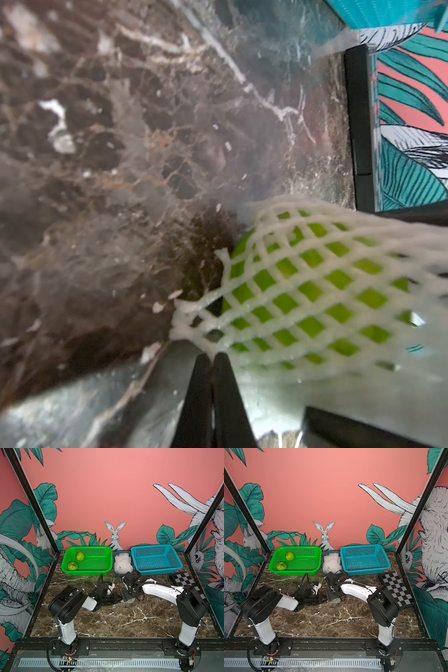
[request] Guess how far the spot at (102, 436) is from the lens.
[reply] I'd say 7.8 centimeters.
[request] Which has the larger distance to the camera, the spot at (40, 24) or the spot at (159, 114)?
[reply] The spot at (159, 114) is deeper.
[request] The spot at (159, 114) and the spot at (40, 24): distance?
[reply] They're about 4.0 centimeters apart.
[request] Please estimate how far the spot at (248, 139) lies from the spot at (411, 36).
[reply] Straight line: 59.8 centimeters.
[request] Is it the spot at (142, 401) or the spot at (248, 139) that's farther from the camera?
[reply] Probably the spot at (248, 139).
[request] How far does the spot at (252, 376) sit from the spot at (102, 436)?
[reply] ~5.1 centimeters
